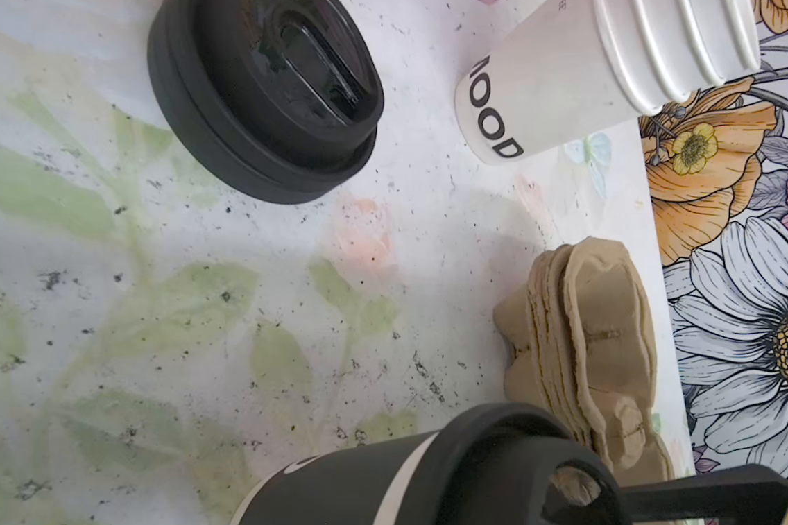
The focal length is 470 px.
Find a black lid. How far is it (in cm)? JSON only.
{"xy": [263, 73], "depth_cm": 16.4}
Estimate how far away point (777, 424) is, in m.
0.57
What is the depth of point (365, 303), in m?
0.23
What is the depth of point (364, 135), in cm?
19.5
